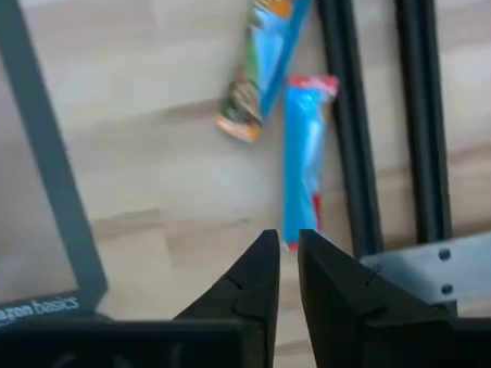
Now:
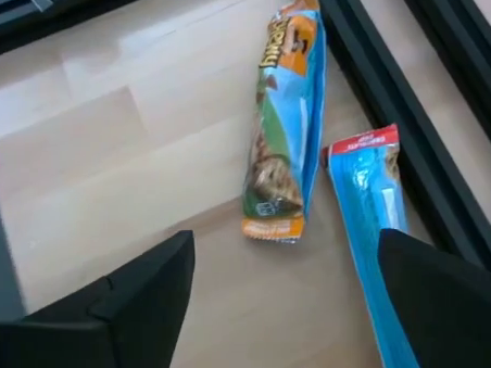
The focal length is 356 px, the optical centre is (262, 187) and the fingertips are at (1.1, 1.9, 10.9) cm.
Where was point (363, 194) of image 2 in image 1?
[301, 122]
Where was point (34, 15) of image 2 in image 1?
out of view
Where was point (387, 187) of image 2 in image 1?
[317, 122]
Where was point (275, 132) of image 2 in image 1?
[253, 64]
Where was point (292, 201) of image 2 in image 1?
[254, 115]
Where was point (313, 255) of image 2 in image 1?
[259, 151]
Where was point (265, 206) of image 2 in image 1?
[235, 112]
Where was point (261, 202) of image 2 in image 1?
[232, 109]
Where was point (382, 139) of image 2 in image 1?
[324, 85]
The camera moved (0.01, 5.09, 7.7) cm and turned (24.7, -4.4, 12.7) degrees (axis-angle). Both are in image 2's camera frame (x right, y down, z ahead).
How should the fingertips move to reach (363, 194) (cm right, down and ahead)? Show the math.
Same point in image 1: (301, 122)
Lens distortion: small
With the camera's turn undone = (301, 122) rotated by (-24.7, 4.4, -12.7) degrees = (331, 267)
Shift in y = 267 − 194 = 73 px
Pixels from centre = 267 − 187 = 80 px
Depth = (focal length × move down − pixels from centre × move ahead) ÷ shift = (356 × 5.09 − 80 × 7.7) ÷ 73 = (1812.04 − 616) ÷ 73 = 1196.04 ÷ 73 = 16.4 cm
Right of the camera = (x − centre x) × depth ÷ focal length = (363 − 262) × 16.4 ÷ 356 = 4.7 cm
Down from the camera = (y − centre y) × depth ÷ focal length = (194 − 187) × 16.4 ÷ 356 = 0.3 cm
Offset = (right, down, depth) − fingertips = (4.7, 0.3, 16.4) − (1.1, 1.9, 10.9) = (3.6, -1.6, 5.5) cm
Between the fingers? no
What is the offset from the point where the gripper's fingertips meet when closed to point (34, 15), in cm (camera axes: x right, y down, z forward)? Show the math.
Same point in image 1: out of view, so can't triangulate
Estimated depth ≈ 20.0 cm
Right of the camera ≈ -13.0 cm
Down from the camera ≈ -9.8 cm
Offset = (right, down, depth) − fingertips = (-13.0, -9.8, 20.0) − (1.1, 1.9, 10.9) = (-14.1, -11.7, 9.1) cm
Between the fingers? no
